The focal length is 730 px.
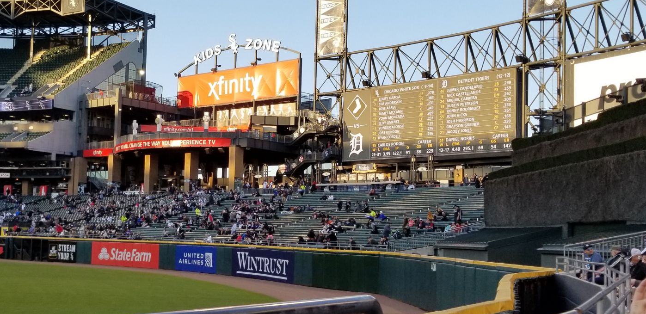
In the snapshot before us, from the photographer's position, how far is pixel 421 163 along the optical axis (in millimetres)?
43211

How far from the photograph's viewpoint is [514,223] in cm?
2858

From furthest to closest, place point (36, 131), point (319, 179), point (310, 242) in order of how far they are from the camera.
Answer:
point (36, 131) → point (319, 179) → point (310, 242)

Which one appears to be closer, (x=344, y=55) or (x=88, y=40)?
(x=344, y=55)

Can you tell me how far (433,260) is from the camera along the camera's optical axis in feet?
66.7

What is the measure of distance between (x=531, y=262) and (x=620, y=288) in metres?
16.0

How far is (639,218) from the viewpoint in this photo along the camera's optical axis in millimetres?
20268

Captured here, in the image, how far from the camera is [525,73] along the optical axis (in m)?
37.6

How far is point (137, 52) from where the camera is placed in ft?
231

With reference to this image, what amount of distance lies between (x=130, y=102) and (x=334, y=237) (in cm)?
3788

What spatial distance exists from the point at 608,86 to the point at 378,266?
13199 millimetres

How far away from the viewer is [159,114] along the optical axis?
6575 cm

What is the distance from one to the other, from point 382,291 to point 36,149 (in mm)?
46492

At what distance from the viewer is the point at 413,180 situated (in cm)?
4233

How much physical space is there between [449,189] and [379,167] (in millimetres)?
9083

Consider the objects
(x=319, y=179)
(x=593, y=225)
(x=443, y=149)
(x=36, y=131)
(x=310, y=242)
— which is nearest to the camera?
(x=593, y=225)

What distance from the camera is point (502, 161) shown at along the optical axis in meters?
40.7

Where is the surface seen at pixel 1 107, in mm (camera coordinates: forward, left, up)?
(65351, 30101, 4736)

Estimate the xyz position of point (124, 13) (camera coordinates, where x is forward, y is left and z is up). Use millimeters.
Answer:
(70243, 19579, 14198)

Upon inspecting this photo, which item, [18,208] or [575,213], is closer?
[575,213]

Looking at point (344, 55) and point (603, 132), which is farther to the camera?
point (344, 55)

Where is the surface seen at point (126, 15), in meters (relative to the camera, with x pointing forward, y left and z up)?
(70.57, 19.48, 14.08)

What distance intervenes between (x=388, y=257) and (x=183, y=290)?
6.97m
